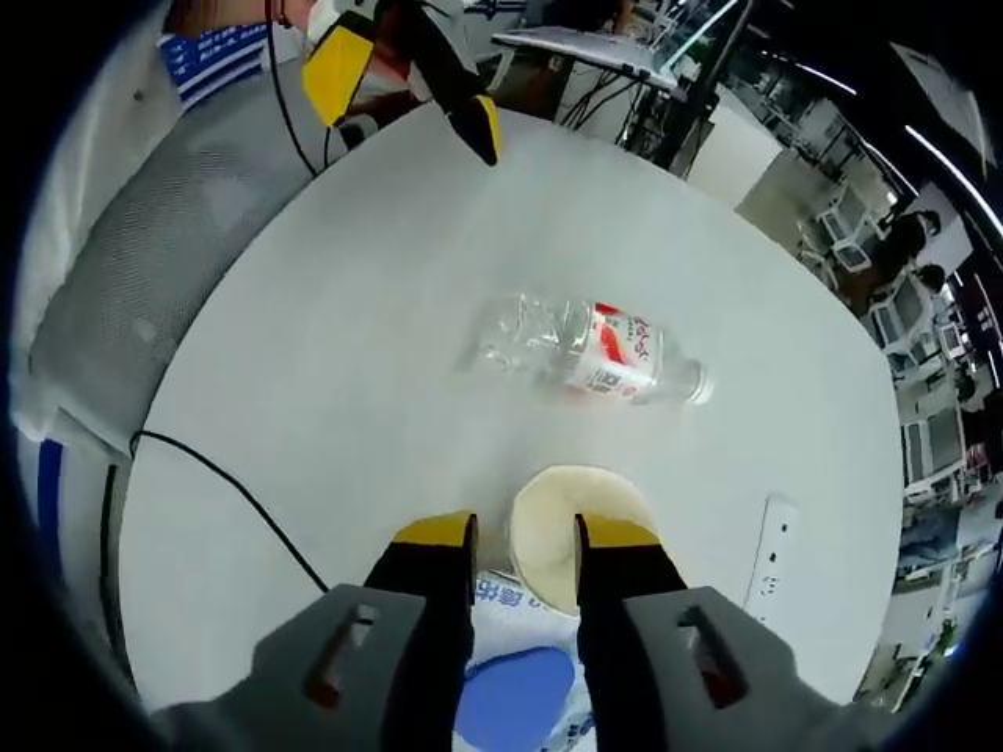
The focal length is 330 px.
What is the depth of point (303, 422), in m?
0.190
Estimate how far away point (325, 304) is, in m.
0.228
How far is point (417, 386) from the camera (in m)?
0.217
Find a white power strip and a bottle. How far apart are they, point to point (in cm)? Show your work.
White power strip: at (778, 531), depth ~ 21.4 cm
Bottle: at (580, 345), depth ~ 19.4 cm
Difference in the image plane ~ 27.5 cm
Depth difference = 21.4 - 19.4 = 2.0 cm
Distance = sqrt(difference in the image plane**2 + depth difference**2) = sqrt(27.5**2 + 2.0**2) = 27.6 cm
